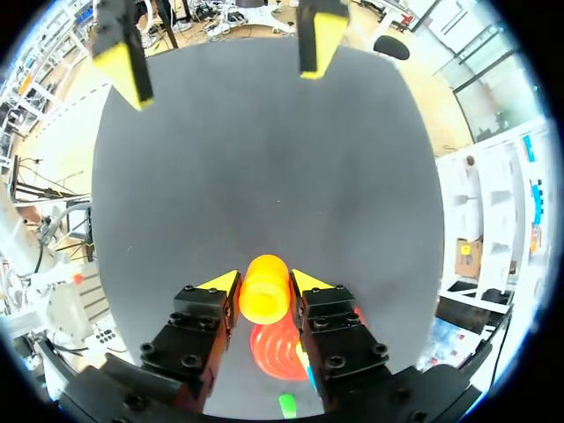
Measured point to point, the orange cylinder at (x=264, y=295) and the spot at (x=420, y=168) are 36.9 centimeters apart.
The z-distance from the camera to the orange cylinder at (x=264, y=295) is 8.3 centimeters.
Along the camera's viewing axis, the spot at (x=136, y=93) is 5.8 centimeters out.
